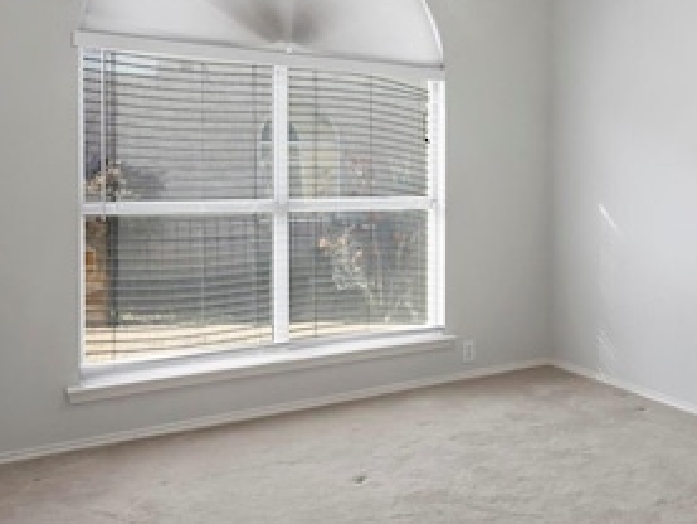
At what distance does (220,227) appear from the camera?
13.2 ft

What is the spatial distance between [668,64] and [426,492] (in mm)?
2366

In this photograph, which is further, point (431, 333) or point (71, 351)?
point (431, 333)

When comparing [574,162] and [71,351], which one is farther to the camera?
[574,162]

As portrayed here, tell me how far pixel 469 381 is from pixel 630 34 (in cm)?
212

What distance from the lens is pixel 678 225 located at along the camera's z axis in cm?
372

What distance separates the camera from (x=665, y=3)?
3676 mm

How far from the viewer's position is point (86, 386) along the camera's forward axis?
148 inches

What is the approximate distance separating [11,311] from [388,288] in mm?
1782

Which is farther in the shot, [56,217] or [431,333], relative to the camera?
[431,333]

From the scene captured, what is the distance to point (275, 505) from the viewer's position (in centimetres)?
301

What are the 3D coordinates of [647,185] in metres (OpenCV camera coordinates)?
(1.57, -0.40, 3.90)

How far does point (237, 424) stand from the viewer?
13.0 feet

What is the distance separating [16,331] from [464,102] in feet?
7.90

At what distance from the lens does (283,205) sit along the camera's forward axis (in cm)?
410

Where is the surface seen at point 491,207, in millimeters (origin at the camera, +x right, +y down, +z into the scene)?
(841, -316, 4498)

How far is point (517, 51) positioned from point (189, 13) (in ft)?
6.03

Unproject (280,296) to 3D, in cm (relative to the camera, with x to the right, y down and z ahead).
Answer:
(-31, 16, 417)

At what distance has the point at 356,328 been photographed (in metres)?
4.37

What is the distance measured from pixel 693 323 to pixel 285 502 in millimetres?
2073

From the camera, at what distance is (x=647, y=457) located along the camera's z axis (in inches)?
125
